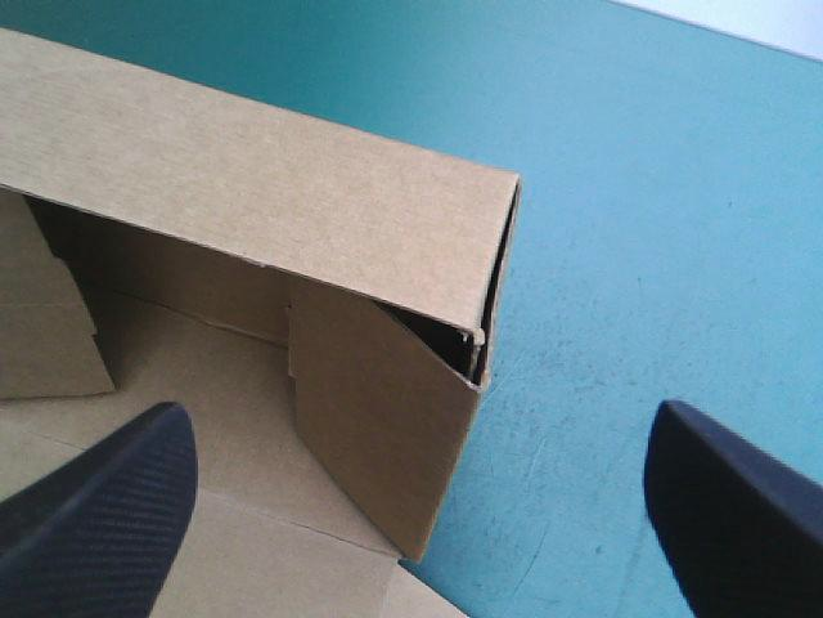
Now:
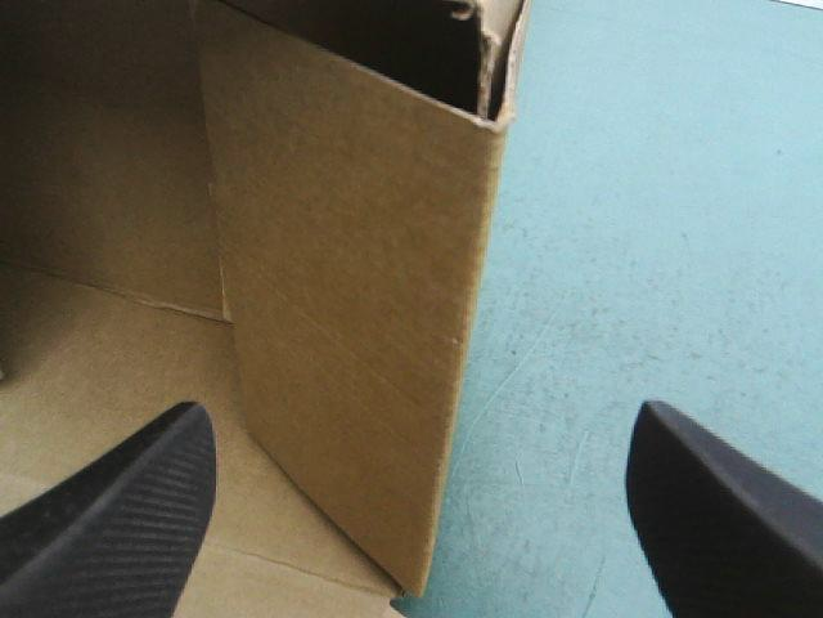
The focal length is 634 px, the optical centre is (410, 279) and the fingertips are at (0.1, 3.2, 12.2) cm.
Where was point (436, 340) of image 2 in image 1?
[438, 457]
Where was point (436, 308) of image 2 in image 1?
[440, 444]
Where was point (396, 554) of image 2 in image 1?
[404, 539]
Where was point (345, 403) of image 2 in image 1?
[376, 456]
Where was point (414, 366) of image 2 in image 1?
[423, 461]
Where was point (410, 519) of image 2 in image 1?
[413, 525]
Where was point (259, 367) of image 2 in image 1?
[314, 409]
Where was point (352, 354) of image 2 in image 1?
[384, 437]
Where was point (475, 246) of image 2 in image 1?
[463, 428]
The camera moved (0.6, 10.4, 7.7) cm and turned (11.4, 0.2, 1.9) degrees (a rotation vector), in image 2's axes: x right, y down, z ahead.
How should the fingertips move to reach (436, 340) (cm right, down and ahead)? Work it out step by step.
In image 1: (438, 457)
Lens distortion: small
With the camera's turn undone = (438, 457) rotated by (-11.4, -0.2, -1.9) degrees = (447, 602)
Parallax in y = 602 - 340 = 262 px
Pixels from centre = 602 - 279 = 323 px
Depth = (focal length · move down - pixels from centre · move ahead) / parallax = (634 · 10.4 - 323 · 7.7) / 262 = (6593.6 - 2487.1) / 262 = 4106.5 / 262 = 15.7 cm
Right of the camera = (x - centre x) · depth / focal length = (436 - 410) · 15.7 / 634 = 0.6 cm
Down from the camera = (y - centre y) · depth / focal length = (340 - 279) · 15.7 / 634 = 1.5 cm
Offset = (right, down, depth) - fingertips = (0.6, 1.5, 15.7) - (0.1, 3.2, 12.2) = (0.5, -1.7, 3.5) cm
Is that point where the fingertips would close? no
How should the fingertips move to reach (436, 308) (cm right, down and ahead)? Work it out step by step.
In image 1: (440, 444)
Lens distortion: small
With the camera's turn undone = (440, 444) rotated by (-11.4, -0.2, -1.9) degrees = (448, 587)
Parallax in y = 587 - 308 = 279 px
Pixels from centre = 587 - 279 = 308 px
Depth = (focal length · move down - pixels from centre · move ahead) / parallax = (634 · 10.4 - 308 · 7.7) / 279 = (6593.6 - 2371.6) / 279 = 4222 / 279 = 15.1 cm
Right of the camera = (x - centre x) · depth / focal length = (436 - 410) · 15.1 / 634 = 0.6 cm
Down from the camera = (y - centre y) · depth / focal length = (308 - 279) · 15.1 / 634 = 0.7 cm
Offset = (right, down, depth) - fingertips = (0.6, 0.7, 15.1) - (0.1, 3.2, 12.2) = (0.5, -2.5, 2.9) cm
Is that point where the fingertips would close? no
